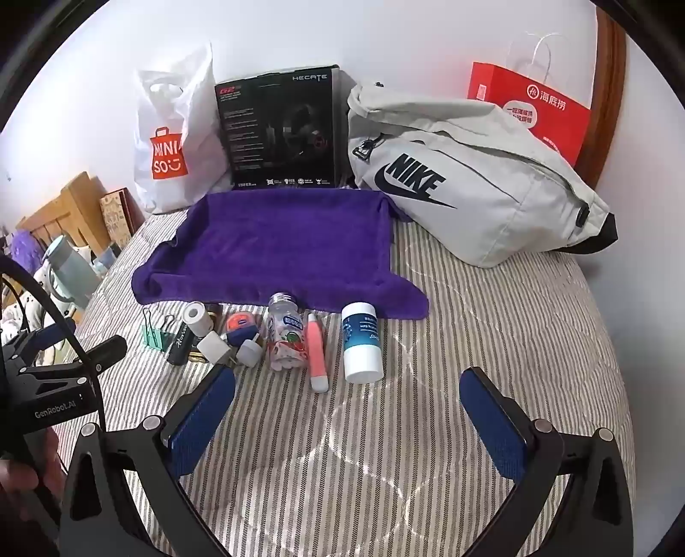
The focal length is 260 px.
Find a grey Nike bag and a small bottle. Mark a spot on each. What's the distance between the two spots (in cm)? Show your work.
Grey Nike bag: pixel (465, 169), depth ≈ 27.8 cm
Small bottle: pixel (286, 331), depth ≈ 24.5 cm
Difference in the image plane ≈ 27.8 cm
Depth difference = 27.8 - 24.5 = 3.3 cm
Straight-line distance = √(difference in the image plane² + depth difference²) = √(27.8² + 3.3²) = 28.0 cm
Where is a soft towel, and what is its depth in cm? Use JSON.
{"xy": [320, 246], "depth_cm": 36.3}
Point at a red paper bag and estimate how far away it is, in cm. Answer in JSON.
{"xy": [491, 88], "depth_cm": 27.1}
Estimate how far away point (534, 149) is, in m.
0.214
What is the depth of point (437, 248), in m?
0.366
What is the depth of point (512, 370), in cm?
24.2
